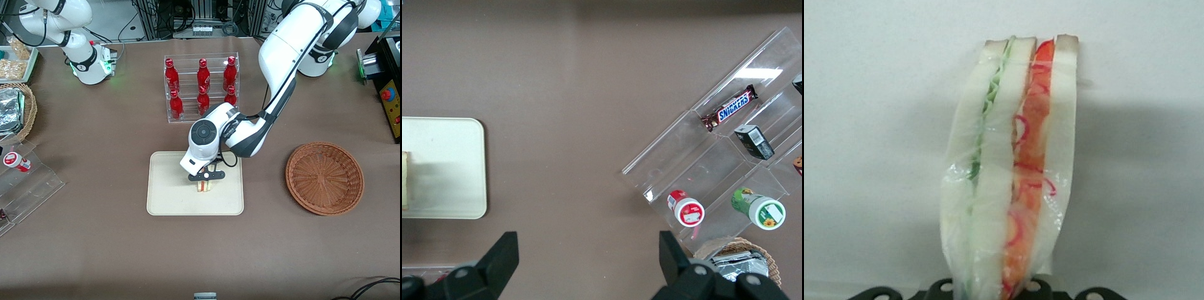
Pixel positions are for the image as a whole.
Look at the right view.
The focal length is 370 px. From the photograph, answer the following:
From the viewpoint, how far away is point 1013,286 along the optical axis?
0.376 ft

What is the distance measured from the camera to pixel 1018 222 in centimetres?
12.4

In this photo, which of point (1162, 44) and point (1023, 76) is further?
point (1162, 44)

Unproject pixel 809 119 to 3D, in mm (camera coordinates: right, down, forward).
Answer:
(-106, -17, 210)

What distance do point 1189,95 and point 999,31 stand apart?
0.350 ft

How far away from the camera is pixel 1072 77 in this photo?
159 mm

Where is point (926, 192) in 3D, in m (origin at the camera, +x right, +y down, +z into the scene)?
(-0.044, 0.025, 0.218)

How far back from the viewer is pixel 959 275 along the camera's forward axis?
0.384ft

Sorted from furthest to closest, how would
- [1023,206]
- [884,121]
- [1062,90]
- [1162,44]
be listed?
[884,121] > [1162,44] > [1062,90] > [1023,206]

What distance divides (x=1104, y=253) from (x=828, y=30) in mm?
197

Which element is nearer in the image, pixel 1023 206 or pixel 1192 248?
pixel 1023 206

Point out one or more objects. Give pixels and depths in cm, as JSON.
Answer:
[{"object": "sandwich", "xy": [1008, 182], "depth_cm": 13.1}]

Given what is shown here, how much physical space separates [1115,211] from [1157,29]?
10.3 centimetres

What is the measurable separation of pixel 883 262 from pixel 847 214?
0.120 ft

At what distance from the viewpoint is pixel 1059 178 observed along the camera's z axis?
0.441 ft

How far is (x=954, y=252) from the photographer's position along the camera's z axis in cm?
12.0

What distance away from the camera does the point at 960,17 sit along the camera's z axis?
0.19 meters

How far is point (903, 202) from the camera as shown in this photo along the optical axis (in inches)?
8.67
